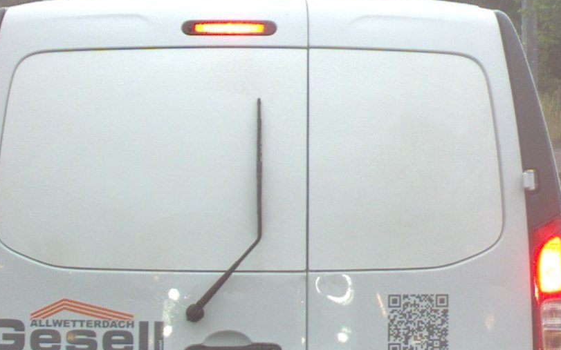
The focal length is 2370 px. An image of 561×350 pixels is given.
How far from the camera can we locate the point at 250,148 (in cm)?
580

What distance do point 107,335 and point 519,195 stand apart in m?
1.07

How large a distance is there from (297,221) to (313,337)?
0.92ft

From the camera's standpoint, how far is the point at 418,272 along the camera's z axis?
5789 millimetres

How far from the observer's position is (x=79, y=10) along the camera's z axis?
19.0 ft

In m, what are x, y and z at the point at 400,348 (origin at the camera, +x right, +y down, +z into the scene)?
(0.29, 0.42, 5.79)

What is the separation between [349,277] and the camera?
5.75 metres

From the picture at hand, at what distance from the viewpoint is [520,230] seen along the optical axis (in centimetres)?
584

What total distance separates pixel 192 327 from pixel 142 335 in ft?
0.41

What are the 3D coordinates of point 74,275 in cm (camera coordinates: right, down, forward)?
(-50, 24, 580)

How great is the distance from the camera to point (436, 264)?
5789 mm

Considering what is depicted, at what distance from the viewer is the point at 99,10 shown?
5.87 meters

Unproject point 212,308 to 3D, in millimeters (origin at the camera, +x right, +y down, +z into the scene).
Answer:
(-167, 325, 5816)

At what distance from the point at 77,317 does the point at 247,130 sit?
0.62m

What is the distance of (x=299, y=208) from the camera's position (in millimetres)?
5782

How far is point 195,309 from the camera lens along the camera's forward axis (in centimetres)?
578

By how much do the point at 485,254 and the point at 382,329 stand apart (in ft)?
1.04

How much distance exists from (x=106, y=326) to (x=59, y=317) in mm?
116
